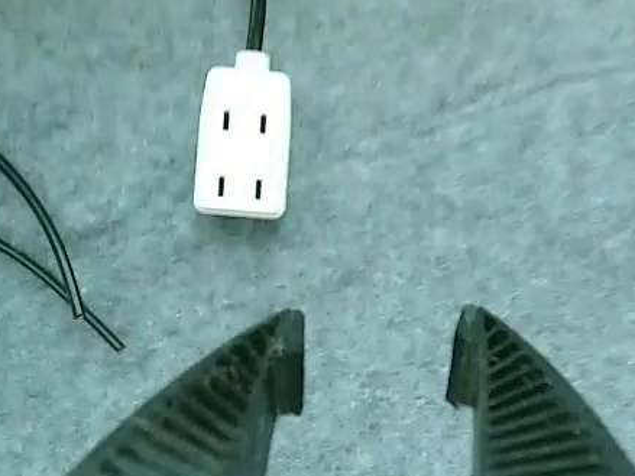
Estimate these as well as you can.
**How wide should I open the fingers to get around the plug at [243, 132]?
A) 1.5 centimetres
B) 0.8 centimetres
C) 5.9 centimetres
D) 3.0 centimetres**
D

**The plug at [243, 132] length?
A) 5.7 centimetres
B) 2.8 centimetres
C) 11.9 centimetres
D) 24.9 centimetres**
A

**depth of the plug at [243, 132]
A) 14.4 centimetres
B) 32.4 centimetres
C) 9.6 centimetres
D) 21.6 centimetres**
D

